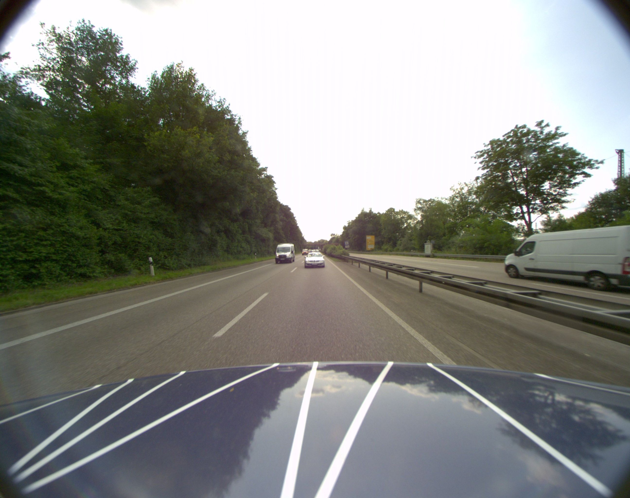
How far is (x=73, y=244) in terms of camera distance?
32.3 ft

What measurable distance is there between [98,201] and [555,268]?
2372 centimetres

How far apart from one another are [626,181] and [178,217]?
5545 centimetres

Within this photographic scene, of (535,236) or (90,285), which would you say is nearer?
(90,285)

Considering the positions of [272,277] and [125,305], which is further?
[272,277]

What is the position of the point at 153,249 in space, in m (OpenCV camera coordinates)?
(-11.30, -0.11, 15.32)

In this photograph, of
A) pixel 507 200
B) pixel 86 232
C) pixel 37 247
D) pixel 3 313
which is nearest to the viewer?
pixel 3 313

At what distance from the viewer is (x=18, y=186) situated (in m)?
8.88

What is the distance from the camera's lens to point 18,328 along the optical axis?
5324 mm

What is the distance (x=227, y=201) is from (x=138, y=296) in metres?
19.2

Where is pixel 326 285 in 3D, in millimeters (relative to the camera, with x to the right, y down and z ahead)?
(495, 1611, 10476)

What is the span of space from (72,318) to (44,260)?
5.39 meters

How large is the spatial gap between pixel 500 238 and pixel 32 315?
36849mm

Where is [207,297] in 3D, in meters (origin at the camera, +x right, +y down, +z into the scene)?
(-4.09, 1.74, 8.30)

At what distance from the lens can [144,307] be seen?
711cm

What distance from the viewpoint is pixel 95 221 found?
12.0 m

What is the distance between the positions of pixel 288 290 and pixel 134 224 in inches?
475

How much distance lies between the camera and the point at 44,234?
9126 millimetres

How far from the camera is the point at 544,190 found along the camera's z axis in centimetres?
2137

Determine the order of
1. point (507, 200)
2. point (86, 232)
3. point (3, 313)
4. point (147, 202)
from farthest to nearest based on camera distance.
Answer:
1. point (507, 200)
2. point (147, 202)
3. point (86, 232)
4. point (3, 313)

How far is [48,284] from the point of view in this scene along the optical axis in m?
8.93

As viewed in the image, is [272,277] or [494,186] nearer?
[272,277]

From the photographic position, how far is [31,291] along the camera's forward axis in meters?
8.44
